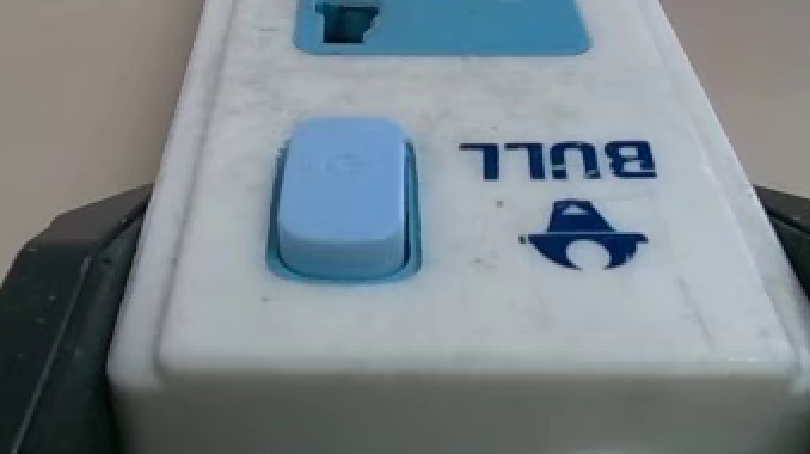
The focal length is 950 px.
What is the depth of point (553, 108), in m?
0.094
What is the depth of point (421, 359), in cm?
7.0
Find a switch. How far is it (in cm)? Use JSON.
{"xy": [347, 201], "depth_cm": 7.7}
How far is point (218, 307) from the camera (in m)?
0.073
